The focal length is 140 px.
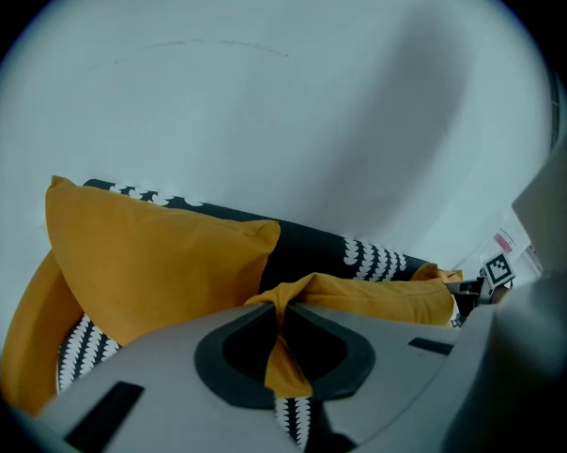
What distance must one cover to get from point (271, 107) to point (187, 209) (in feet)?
0.79

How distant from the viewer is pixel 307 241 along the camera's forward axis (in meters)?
0.32

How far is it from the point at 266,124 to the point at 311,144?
8.1cm

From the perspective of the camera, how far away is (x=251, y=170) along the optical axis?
0.24 meters

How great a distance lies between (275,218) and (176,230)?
20.0 cm

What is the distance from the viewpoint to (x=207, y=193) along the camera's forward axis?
0.26 metres

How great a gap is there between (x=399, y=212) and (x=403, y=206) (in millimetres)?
19

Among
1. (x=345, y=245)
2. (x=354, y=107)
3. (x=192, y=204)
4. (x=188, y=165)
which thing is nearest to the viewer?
(x=354, y=107)

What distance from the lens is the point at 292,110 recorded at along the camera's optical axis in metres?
0.18

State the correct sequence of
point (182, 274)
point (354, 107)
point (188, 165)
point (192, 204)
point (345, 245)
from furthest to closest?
point (345, 245)
point (192, 204)
point (188, 165)
point (354, 107)
point (182, 274)

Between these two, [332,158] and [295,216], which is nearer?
[332,158]

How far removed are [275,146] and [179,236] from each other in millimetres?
196

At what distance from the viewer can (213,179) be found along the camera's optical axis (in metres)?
0.24

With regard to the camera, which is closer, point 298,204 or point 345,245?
point 298,204

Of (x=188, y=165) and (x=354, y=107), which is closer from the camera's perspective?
(x=354, y=107)

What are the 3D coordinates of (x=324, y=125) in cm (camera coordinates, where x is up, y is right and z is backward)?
(16.6, 6.8, -20.1)

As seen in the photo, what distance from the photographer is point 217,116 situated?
17.6 cm

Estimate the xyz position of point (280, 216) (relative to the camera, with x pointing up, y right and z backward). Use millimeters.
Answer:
(23, -7, -310)

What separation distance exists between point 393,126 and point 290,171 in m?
0.22

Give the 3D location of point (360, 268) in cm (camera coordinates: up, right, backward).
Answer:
(-11.7, 21.6, -35.9)

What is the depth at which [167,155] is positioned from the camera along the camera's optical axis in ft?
0.65

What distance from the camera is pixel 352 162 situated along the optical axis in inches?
9.59

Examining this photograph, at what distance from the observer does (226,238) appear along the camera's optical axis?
0.508ft
